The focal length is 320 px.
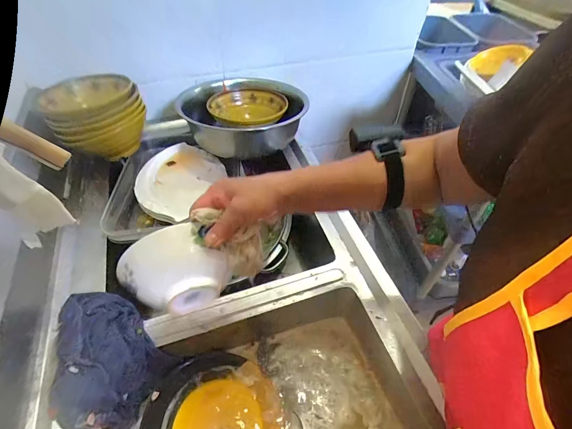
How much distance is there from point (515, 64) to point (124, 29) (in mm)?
1083

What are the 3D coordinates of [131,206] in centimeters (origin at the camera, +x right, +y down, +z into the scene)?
(-34.0, -1.8, 70.4)

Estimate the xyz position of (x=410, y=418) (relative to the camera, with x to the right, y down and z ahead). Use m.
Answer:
(0.208, 0.341, 0.536)

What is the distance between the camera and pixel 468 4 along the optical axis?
4.948 ft

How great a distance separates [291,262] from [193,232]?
19.93 inches

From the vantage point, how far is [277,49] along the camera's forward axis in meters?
0.868

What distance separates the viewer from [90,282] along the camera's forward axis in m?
0.572

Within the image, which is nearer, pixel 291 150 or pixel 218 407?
pixel 218 407

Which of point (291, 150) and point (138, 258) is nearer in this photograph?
point (138, 258)

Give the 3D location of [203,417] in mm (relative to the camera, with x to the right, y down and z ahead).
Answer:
(-139, 340, 536)

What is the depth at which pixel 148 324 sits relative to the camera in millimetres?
519

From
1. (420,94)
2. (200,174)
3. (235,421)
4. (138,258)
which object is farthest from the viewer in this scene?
(420,94)

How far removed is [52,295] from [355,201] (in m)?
0.516

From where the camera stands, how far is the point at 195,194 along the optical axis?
0.707 meters

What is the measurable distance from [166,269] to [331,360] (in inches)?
14.72

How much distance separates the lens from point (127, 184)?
718 millimetres

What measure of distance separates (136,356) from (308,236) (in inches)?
18.43

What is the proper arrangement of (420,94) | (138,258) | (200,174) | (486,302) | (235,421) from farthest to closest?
(420,94)
(200,174)
(235,421)
(138,258)
(486,302)

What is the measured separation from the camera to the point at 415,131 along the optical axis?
1.126m

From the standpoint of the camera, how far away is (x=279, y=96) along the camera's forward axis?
2.804ft

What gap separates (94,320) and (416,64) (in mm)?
1048

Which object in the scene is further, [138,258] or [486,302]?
[138,258]

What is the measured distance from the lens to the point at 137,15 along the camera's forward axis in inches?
33.34
